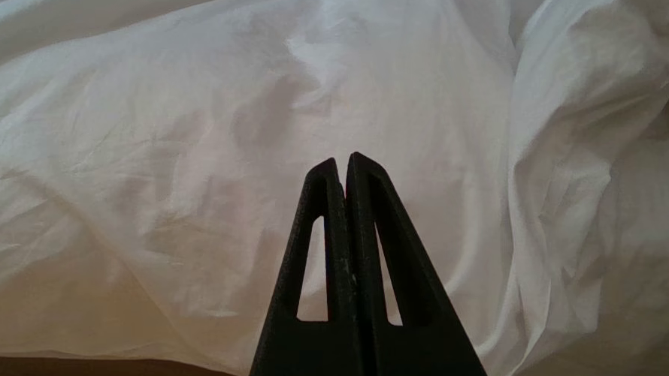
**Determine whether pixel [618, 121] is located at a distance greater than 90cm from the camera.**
No.

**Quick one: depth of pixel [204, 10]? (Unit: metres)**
Its depth is about 0.500m.

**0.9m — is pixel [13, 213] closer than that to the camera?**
Yes.

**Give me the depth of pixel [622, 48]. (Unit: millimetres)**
That's 359mm.

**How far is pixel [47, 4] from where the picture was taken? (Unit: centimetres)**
Approximately 45.2cm.

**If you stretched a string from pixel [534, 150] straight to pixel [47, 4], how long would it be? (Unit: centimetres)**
I'd say 45.3cm.

